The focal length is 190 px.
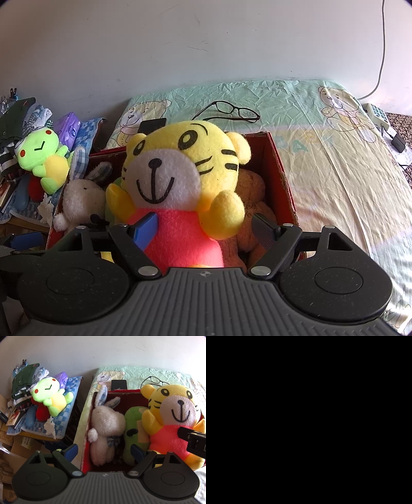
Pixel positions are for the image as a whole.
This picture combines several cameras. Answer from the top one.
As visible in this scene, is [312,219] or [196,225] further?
[312,219]

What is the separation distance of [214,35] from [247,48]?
0.346ft

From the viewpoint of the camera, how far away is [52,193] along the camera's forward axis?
1.185 ft

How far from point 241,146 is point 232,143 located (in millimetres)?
11

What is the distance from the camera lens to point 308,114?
17.35 inches

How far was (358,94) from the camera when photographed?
56.2 centimetres

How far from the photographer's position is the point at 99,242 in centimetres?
7.9

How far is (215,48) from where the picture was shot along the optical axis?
0.49 m

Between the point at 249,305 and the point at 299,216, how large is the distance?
0.29 metres

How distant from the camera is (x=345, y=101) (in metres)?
0.46

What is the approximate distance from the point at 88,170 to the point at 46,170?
24.5cm

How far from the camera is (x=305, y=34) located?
425 mm

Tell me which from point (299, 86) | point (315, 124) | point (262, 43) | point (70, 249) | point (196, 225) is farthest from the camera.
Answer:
point (299, 86)

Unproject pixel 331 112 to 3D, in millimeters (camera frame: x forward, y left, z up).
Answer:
(433, -343, 153)

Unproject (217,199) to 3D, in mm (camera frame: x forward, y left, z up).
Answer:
(142, -8, -23)

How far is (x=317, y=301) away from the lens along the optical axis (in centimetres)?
3.8

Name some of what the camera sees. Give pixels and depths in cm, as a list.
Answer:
- brown plush [252,186]: 21.8 cm
- bed [334,168]: 33.0 cm
- yellow tiger plush [180,181]: 14.9 cm

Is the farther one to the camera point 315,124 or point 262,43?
point 262,43
